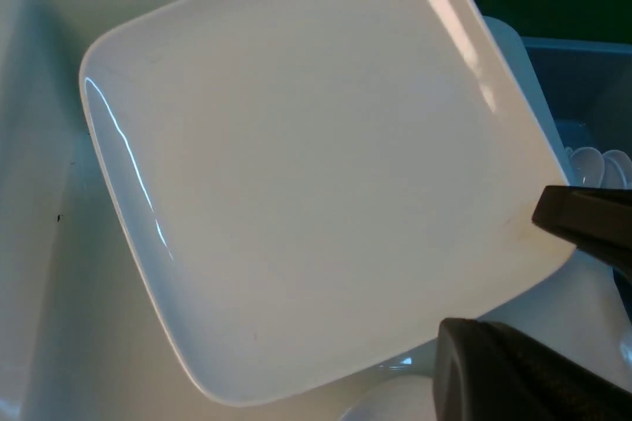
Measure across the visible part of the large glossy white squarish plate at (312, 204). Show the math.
True size ~ 24.2 cm
Edges: (128, 243), (517, 84)
Size in pixels = sqrt((517 - 128)**2 + (243 - 84)**2) = 420 px
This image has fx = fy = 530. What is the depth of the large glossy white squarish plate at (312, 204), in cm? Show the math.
Distance from the camera = focal length * true size / size in pixels = 530 * 24.2 / 420 = 30.5 cm
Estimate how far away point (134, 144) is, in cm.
31.9
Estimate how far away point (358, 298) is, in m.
0.30
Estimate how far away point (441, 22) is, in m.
0.33
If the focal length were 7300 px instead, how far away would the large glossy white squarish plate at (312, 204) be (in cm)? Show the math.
Distance from the camera = focal length * true size / size in pixels = 7300 * 24.2 / 420 = 420.6 cm
